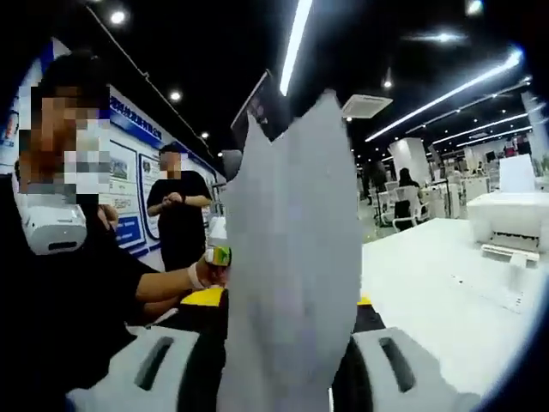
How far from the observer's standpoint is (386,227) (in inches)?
79.40

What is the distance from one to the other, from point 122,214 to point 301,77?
3.02 m

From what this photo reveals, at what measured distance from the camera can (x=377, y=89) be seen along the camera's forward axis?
242.7 centimetres

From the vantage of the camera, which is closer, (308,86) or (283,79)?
(283,79)

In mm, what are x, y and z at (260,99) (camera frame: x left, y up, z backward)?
(73, 543, -780)

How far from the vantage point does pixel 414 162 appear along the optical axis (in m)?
4.27

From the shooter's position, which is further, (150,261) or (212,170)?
(212,170)

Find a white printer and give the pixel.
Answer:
[513,225]

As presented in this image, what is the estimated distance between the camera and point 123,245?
1.25 meters

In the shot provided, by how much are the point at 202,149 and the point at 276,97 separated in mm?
4275

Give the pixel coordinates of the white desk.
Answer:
(437,292)

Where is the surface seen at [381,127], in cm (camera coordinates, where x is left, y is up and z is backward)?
(-294.2, 223.8, -400.6)

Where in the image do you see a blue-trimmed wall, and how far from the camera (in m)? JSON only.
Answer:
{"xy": [129, 163], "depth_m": 1.502}

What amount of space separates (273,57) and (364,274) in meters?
2.58

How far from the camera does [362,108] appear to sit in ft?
9.01

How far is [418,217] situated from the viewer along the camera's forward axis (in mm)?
2058

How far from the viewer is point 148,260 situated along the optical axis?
161.5 centimetres

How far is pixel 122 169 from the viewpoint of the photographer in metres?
1.38

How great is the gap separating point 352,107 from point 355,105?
9.7 centimetres

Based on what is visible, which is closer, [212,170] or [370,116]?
[370,116]
